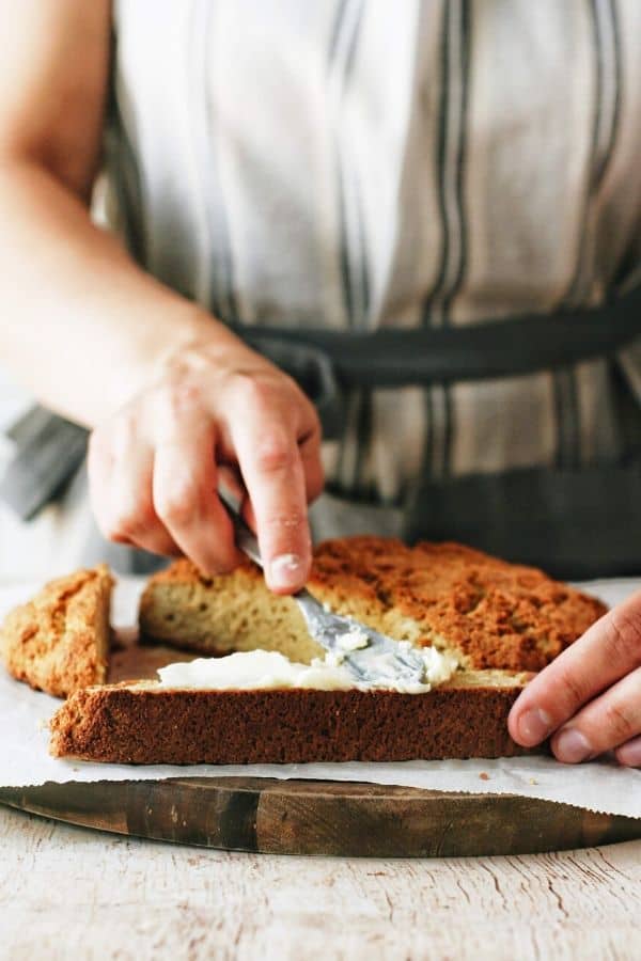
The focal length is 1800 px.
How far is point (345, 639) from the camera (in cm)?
70.9
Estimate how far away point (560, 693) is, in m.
0.675
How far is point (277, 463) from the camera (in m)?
0.725
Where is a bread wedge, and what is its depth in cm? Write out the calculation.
Pixel: (287, 723)
Opposite edges: (50, 726), (505, 720)
Span in pixels = √((505 - 50)² + (726 - 720)²) = 455 px
Physical span ≈ 17.0 cm
Depth = focal length · physical span / span in pixels = 1800 · 17.0 / 455 = 67.3 cm
